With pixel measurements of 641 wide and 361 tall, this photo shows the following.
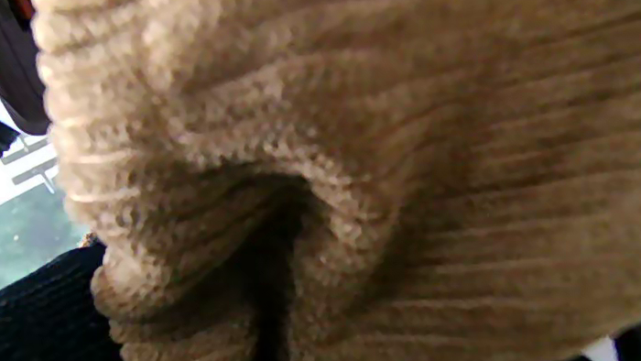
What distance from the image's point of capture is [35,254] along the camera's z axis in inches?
19.43

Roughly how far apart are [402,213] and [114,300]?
0.04 m

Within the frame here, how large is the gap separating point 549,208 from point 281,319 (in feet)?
0.11

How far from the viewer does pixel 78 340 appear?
0.201 ft

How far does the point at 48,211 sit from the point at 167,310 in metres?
0.55

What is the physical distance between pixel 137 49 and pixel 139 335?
3.6 centimetres

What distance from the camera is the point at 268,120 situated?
0.05 metres

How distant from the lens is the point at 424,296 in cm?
6.1

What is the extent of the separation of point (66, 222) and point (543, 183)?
21.59 inches

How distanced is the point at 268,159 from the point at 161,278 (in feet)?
0.06

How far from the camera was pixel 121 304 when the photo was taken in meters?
0.06

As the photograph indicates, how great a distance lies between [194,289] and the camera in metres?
0.06

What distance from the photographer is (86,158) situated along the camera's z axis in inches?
2.08

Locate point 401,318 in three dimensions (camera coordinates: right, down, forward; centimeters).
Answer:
(1.0, 1.7, 6.1)

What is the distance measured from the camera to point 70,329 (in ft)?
0.20

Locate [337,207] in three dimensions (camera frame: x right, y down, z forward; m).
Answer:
(0.002, 0.003, 0.055)

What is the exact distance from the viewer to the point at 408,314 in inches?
2.41

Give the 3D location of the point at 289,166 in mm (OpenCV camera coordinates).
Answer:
(-3, -1, 53)
